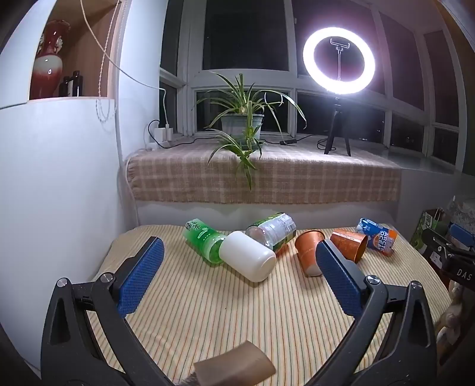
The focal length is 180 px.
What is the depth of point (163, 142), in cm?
64.5
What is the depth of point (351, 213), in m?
0.515
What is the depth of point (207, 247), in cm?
34.6
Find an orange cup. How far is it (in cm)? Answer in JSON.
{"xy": [350, 243], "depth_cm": 33.4}
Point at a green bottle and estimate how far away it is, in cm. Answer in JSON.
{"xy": [207, 240], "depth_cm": 35.7}
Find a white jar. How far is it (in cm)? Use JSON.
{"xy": [248, 256], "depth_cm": 30.6}
